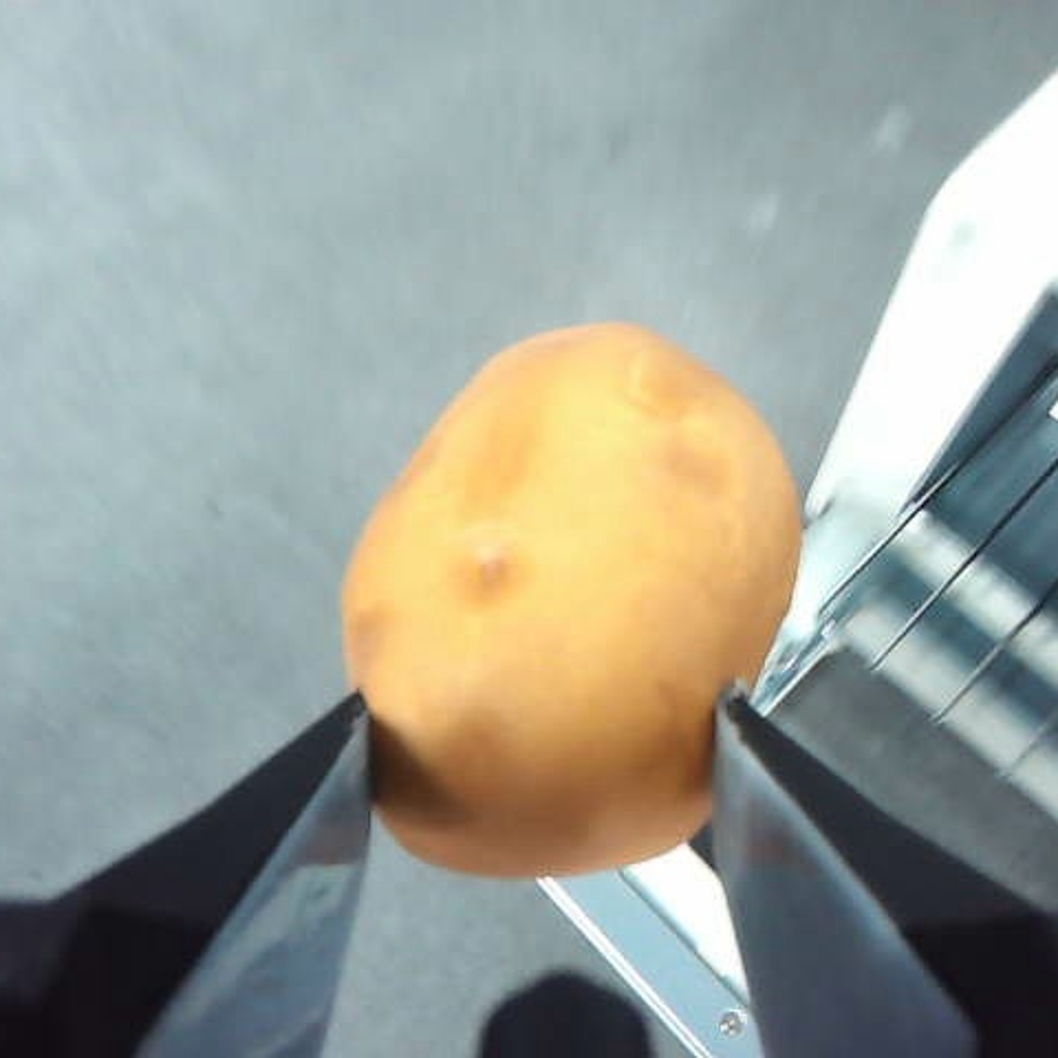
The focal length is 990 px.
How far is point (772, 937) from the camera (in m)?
0.106
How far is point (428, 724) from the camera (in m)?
0.114
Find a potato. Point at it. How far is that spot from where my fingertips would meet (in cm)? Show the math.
Where the fingertips would meet: pixel (552, 717), depth ≈ 13.4 cm
Potato: pixel (571, 567), depth ≈ 11.6 cm
Forward = object depth − fingertip depth = 11.6 − 13.4 = -1.8 cm
Right of the fingertips ≈ 0.2 cm
Down from the fingertips ≈ -2.1 cm
Straight-line distance = √(forward² + right² + down²) = √((-1.8)² + 0.2² + (-2.1)²) = 2.8 cm
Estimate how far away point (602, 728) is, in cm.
11.3
